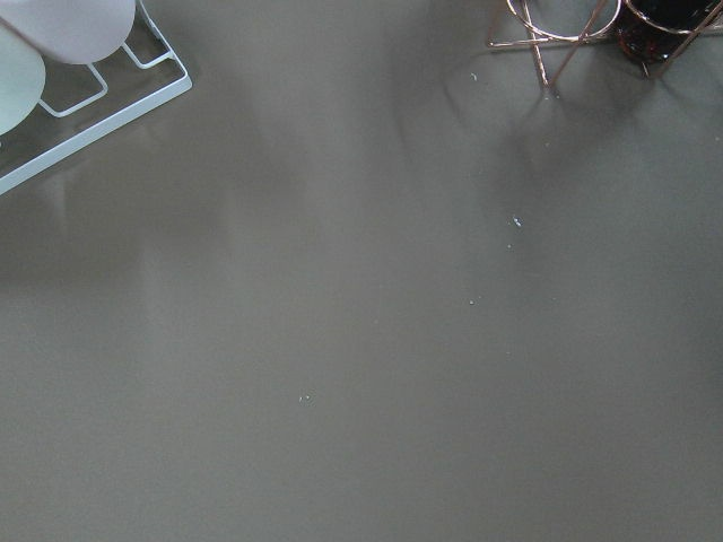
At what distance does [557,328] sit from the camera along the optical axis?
0.372 m

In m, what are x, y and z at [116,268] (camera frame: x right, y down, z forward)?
(-0.173, -0.004, 0.371)

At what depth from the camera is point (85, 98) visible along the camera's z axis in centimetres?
40.3

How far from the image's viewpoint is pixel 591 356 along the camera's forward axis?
1.205 ft

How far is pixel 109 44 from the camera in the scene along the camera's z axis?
0.331m

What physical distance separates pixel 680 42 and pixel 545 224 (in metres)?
0.177

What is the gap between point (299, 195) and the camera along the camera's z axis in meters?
0.391

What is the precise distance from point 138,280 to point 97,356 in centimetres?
5.7

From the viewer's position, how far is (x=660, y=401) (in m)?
0.361

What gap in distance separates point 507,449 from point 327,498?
0.123m

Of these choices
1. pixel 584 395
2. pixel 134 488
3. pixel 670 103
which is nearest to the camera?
pixel 134 488

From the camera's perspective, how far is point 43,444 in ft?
1.112

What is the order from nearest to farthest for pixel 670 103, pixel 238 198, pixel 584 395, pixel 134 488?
pixel 134 488, pixel 584 395, pixel 238 198, pixel 670 103

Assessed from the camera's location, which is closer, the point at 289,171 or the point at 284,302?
the point at 284,302

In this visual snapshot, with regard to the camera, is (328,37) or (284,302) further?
(328,37)

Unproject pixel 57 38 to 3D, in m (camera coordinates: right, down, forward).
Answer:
(-0.179, -0.138, 0.306)

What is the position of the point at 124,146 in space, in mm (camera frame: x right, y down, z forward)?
(-179, -96, 396)

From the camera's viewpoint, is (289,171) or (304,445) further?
(289,171)

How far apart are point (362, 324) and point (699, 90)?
338 millimetres

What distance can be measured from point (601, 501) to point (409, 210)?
23.6 centimetres

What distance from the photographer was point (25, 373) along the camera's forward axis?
0.350m

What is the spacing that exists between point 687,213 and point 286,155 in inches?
12.12

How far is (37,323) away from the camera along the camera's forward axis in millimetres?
359
